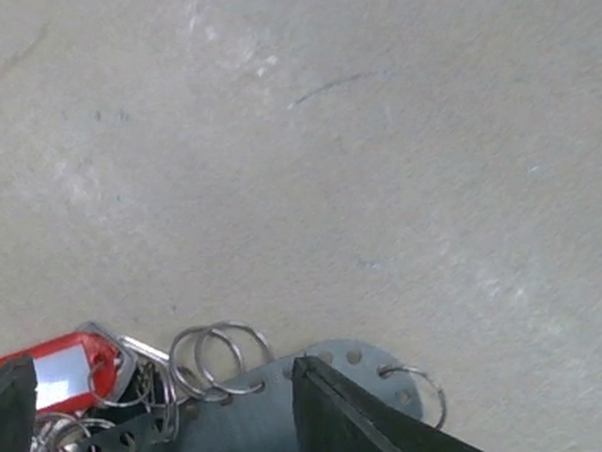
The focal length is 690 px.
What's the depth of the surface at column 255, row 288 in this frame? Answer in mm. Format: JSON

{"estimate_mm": 210}

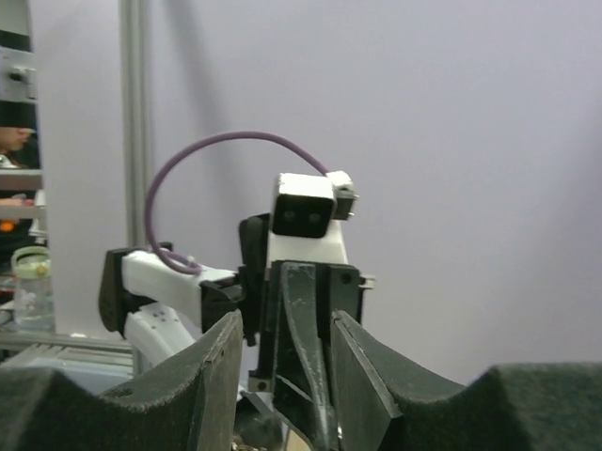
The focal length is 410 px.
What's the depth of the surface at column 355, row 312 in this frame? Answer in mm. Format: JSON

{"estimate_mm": 274}

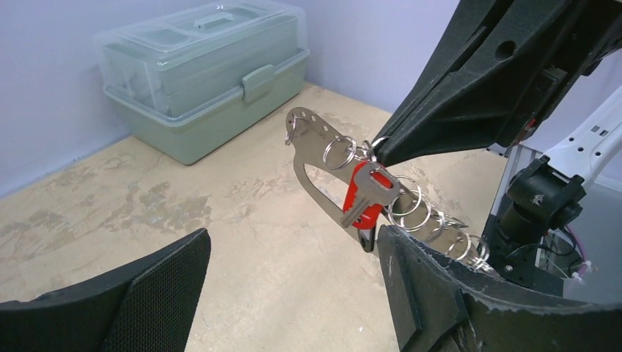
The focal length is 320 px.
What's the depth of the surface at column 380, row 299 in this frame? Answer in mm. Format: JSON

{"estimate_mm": 443}

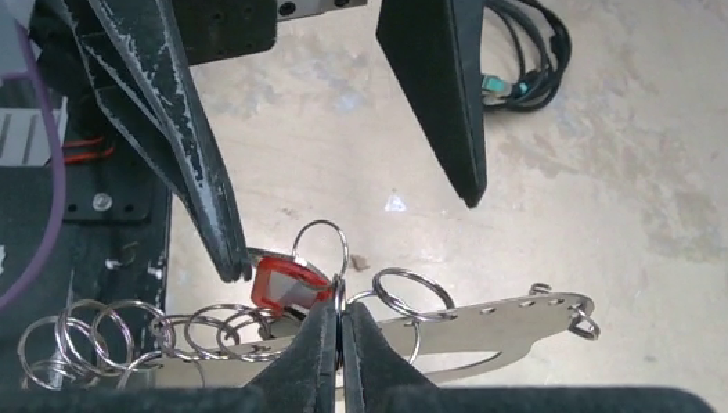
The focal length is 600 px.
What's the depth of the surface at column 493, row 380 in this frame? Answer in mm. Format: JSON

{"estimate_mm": 448}

